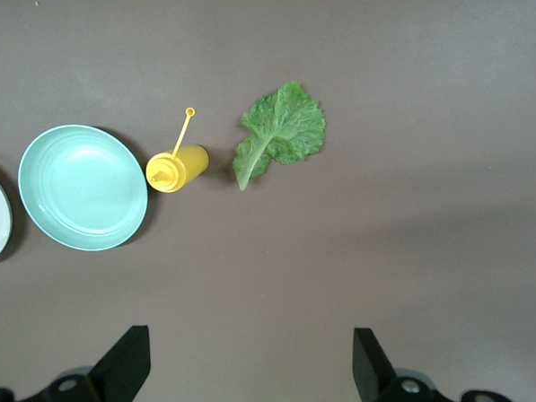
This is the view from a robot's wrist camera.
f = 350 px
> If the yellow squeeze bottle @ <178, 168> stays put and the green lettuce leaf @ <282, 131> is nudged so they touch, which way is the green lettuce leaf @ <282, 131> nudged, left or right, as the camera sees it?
left
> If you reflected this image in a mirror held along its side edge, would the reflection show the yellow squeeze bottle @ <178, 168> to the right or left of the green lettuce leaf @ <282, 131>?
right
